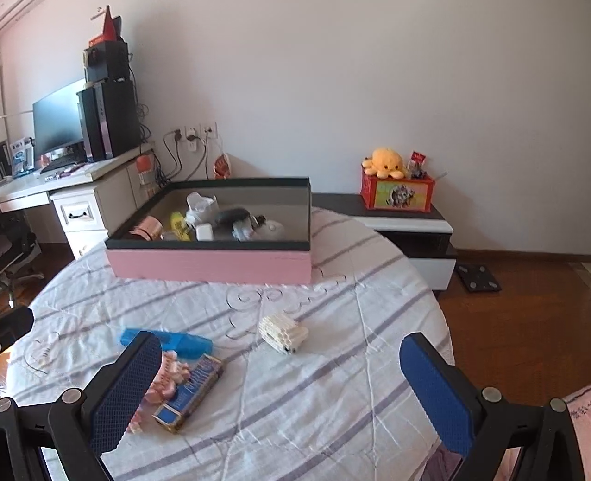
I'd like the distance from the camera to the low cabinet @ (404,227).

115.0 cm

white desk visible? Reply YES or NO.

YES

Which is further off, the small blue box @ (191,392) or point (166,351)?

Point (166,351)

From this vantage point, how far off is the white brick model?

24.5 cm

